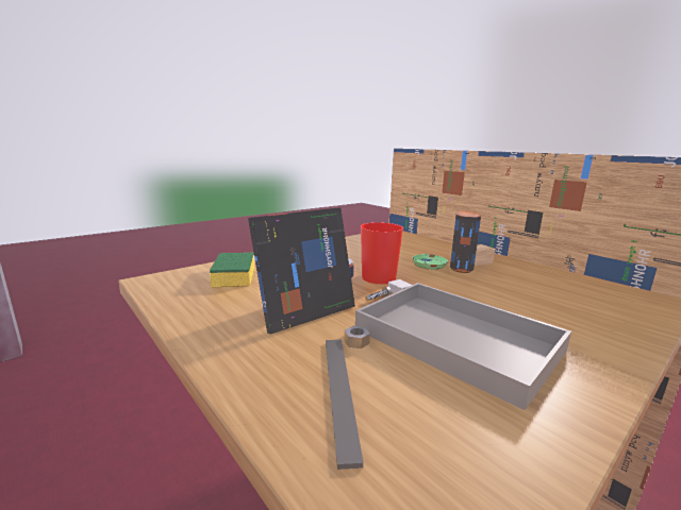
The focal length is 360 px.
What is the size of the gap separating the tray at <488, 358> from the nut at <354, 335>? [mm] 8 millimetres
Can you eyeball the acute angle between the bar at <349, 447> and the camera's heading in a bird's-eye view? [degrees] 6 degrees
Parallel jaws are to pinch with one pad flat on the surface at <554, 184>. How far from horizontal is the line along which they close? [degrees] 0 degrees
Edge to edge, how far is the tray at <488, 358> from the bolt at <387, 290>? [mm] 35 millimetres
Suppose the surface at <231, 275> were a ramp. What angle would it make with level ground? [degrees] 88 degrees
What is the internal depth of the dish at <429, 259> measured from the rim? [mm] 11 millimetres
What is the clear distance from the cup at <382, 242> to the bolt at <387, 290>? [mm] 50 millimetres
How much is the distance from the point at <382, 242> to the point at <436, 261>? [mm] 233 millimetres
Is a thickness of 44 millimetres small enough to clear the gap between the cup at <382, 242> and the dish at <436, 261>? Yes
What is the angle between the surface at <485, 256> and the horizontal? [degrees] 89 degrees
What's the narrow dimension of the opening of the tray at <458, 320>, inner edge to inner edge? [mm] 161 millimetres
